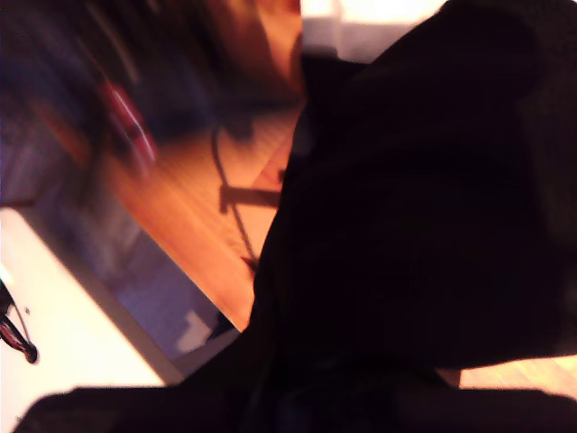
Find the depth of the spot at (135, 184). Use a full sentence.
From the viewpoint of this photo, the spot at (135, 184) is 324 mm away.

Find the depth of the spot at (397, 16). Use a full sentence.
From the viewpoint of this photo, the spot at (397, 16) is 223 mm away.

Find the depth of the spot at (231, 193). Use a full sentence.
From the viewpoint of this photo, the spot at (231, 193) is 289 mm away.

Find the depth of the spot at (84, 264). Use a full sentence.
From the viewpoint of this photo, the spot at (84, 264) is 367 mm away.

